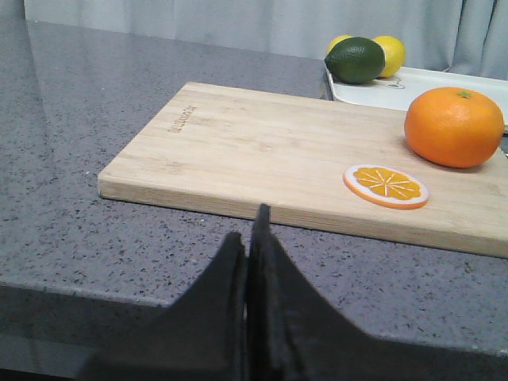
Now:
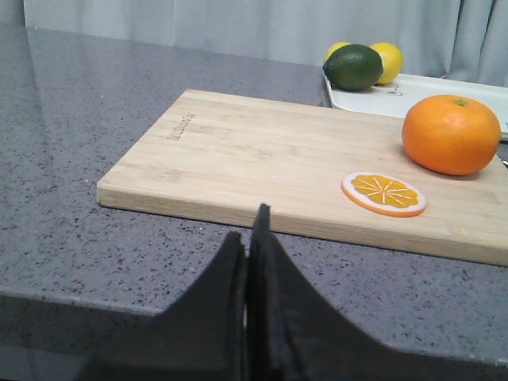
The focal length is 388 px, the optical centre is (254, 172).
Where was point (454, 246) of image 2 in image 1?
[456, 238]
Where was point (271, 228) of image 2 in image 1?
[273, 220]
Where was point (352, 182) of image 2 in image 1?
[354, 174]
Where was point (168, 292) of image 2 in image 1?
[170, 283]
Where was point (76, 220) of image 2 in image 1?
[77, 211]
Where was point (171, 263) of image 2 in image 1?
[172, 255]
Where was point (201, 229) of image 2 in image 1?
[202, 221]
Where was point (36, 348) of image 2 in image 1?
[38, 339]
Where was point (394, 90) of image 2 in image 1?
[397, 83]
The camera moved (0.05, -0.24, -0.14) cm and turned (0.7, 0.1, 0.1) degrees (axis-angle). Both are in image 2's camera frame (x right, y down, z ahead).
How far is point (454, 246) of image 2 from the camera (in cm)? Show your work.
Match in image 1: (456, 238)
Lens distortion: small
Corrected for the turn = (456, 238) rotated by (-0.7, -0.1, -0.1) degrees = (456, 242)
Disparity in y = 242 - 246 = -4 px, too small to triangulate
Depth by eye: about 24.8 cm
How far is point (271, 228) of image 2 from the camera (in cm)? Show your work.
Match in image 1: (273, 220)
Lens distortion: small
Corrected for the turn = (273, 220) rotated by (-0.7, -0.1, -0.1) degrees = (272, 225)
Disparity in y = 225 - 228 = -3 px, too small to triangulate
Depth by eye: about 25.6 cm
